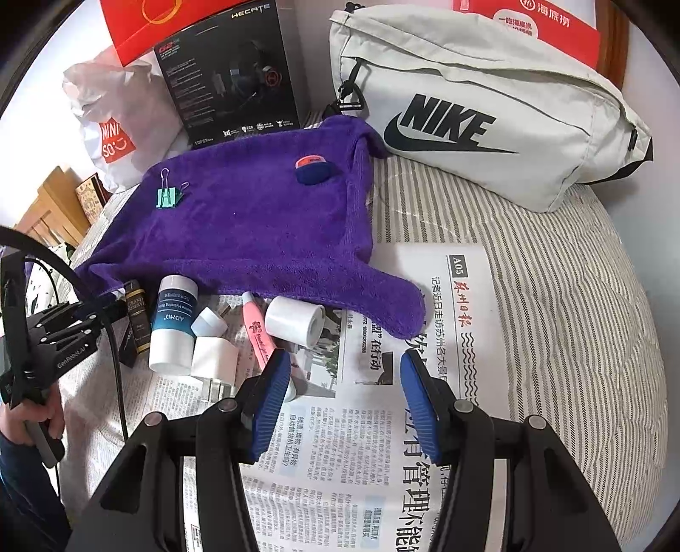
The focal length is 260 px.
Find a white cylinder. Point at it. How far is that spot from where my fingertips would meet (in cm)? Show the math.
Where the fingertips would meet: pixel (348, 360), depth ≈ 12.9 cm
White cylinder: pixel (293, 321), depth ≈ 15.4 cm
Forward = object depth - fingertip depth = 15.4 - 12.9 = 2.5 cm
Right of the fingertips ≈ -3.2 cm
Down from the fingertips ≈ -1.7 cm
Straight-line distance = √(forward² + right² + down²) = √(2.5² + (-3.2)² + (-1.7)²) = 4.4 cm
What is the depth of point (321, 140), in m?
0.269
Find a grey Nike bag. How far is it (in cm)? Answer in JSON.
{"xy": [463, 94], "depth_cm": 17.1}
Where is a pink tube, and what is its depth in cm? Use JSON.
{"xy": [253, 319], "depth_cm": 17.5}
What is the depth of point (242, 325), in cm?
18.6
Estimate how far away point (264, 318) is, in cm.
17.6
